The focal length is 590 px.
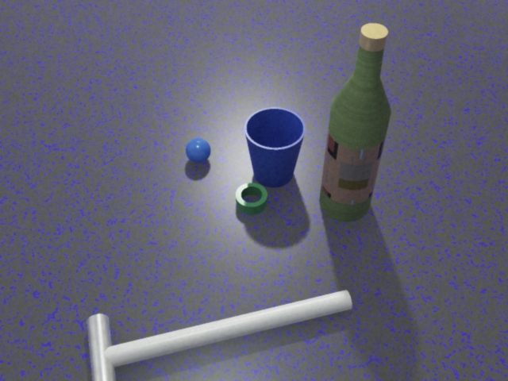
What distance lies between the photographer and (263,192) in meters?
0.882

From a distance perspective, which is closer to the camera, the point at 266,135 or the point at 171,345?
the point at 171,345

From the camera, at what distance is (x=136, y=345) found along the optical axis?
71.6 centimetres

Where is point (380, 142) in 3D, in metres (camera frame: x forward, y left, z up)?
(0.761, -0.162, 0.062)

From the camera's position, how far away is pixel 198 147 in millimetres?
919

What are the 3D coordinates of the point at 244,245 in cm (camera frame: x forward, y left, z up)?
(84.3, 1.4, -7.8)

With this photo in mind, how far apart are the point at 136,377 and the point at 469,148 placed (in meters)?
0.627

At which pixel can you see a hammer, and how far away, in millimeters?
(200, 333), 726 millimeters

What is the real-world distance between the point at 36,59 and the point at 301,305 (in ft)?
2.355

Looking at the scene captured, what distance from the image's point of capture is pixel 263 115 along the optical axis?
0.891m

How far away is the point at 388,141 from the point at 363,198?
182mm

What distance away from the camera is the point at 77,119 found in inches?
39.99

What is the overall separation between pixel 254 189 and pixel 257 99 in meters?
0.221

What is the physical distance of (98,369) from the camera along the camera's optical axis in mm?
696

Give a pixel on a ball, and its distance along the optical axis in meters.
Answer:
(198, 150), 0.918 meters

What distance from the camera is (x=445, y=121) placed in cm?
101.0

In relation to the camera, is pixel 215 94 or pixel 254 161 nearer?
pixel 254 161

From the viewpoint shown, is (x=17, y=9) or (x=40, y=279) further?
(x=17, y=9)

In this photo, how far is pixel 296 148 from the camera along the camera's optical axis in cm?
85.1
